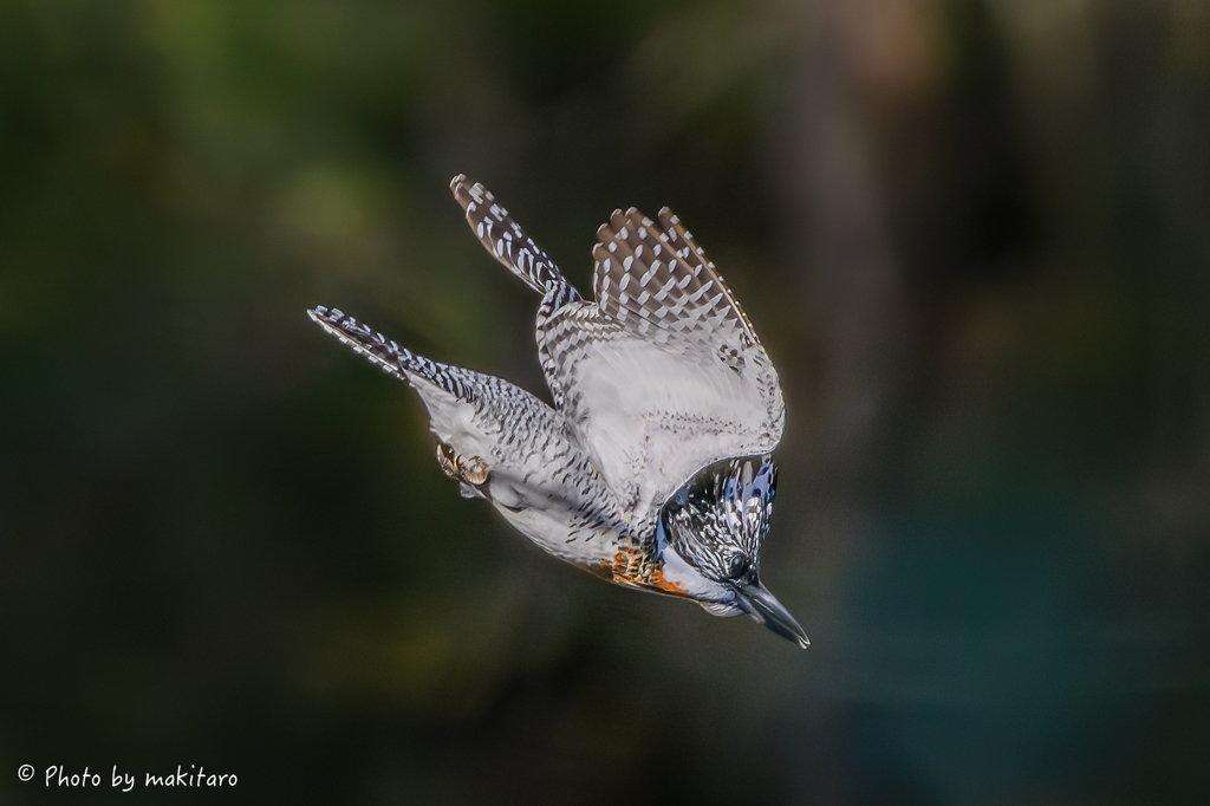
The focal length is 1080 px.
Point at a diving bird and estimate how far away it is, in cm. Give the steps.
Position in the image: (617, 414)
Edges: (450, 186), (806, 643)
Size in pixels = √((806 − 450)² + (643 − 186)²) = 579 px
Physical size ≈ 38.0 cm
Distance = focal length × physical size / size in pixels = 1080 × 38.0 / 579 = 70.9 cm
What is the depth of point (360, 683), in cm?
91.8
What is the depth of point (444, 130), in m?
0.894
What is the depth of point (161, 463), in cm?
88.6
